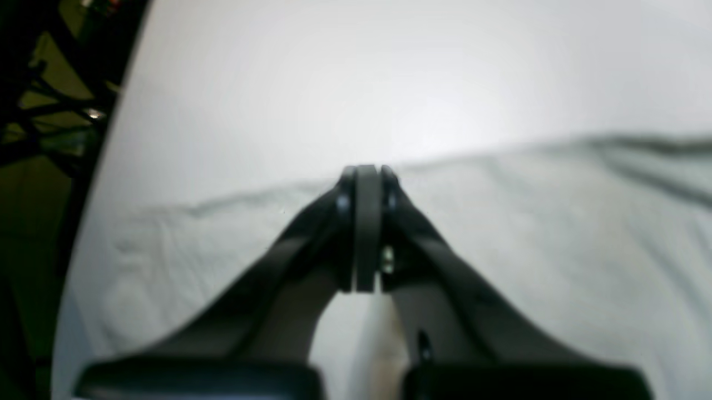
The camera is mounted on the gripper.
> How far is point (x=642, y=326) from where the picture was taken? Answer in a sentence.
Looking through the camera, point (x=642, y=326) is about 13.8 cm away.
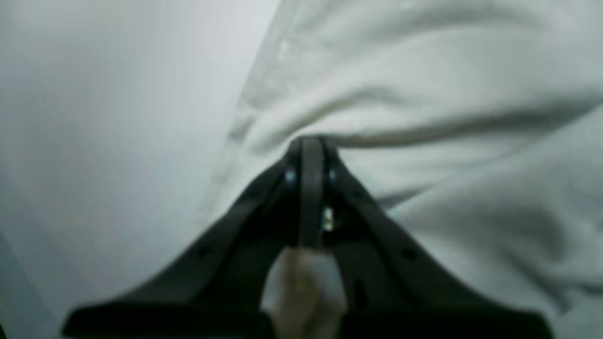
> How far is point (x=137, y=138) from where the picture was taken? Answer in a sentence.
Looking through the camera, point (x=137, y=138) is about 12.4 cm away.
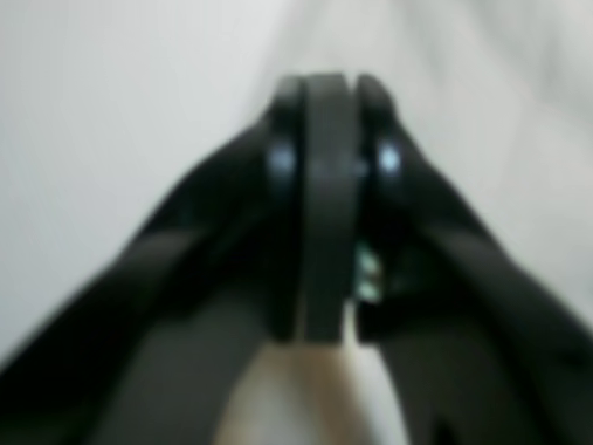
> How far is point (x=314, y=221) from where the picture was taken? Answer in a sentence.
Looking through the camera, point (x=314, y=221) is about 9.7 cm away.
